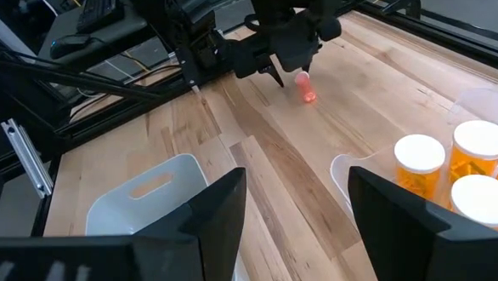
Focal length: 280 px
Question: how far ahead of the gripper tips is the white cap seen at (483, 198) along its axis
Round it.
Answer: 0.06 m from the fingertips.

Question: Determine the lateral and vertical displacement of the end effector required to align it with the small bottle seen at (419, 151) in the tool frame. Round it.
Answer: The gripper should go 0.13 m to the right and 0.06 m down.

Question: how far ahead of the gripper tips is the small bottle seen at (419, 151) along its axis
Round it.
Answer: 0.15 m from the fingertips.

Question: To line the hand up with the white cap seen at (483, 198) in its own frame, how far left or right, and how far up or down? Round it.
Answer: Aligning the claw with the white cap seen at (483, 198) in the end effector's frame takes 0.13 m to the right and 0.05 m down.

